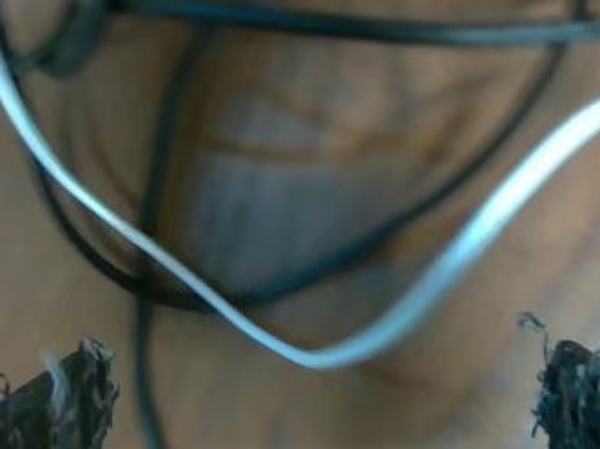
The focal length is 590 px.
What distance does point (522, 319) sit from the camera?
15.4 cm

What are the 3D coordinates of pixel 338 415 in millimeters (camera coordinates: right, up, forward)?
(11, -53, 167)

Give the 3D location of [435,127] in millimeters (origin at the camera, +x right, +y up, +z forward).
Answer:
(39, 28, 166)

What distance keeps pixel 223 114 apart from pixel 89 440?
11.7cm

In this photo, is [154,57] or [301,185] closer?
[301,185]

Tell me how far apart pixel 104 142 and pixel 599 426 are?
0.17 metres

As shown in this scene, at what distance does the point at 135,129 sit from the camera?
0.648 ft

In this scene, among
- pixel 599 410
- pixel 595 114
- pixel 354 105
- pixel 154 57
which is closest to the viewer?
pixel 599 410

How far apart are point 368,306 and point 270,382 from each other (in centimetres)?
3.7

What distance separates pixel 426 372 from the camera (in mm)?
160

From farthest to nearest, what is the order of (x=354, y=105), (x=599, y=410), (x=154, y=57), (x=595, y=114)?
(x=154, y=57)
(x=354, y=105)
(x=595, y=114)
(x=599, y=410)

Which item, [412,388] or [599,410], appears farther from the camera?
[412,388]

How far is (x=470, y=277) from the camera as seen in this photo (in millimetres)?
159

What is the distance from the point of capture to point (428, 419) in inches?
6.25

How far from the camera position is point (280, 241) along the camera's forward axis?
0.18 metres

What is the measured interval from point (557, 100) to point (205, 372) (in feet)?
0.42

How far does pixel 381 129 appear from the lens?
171 millimetres

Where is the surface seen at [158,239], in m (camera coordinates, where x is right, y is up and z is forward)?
(-0.045, -0.005, 0.190)

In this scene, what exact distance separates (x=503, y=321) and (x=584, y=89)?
6.6 centimetres

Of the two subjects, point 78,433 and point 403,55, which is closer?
point 78,433

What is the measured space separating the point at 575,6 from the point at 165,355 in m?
0.16

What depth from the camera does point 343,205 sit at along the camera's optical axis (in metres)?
0.17

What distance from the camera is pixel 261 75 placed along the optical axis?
185 millimetres
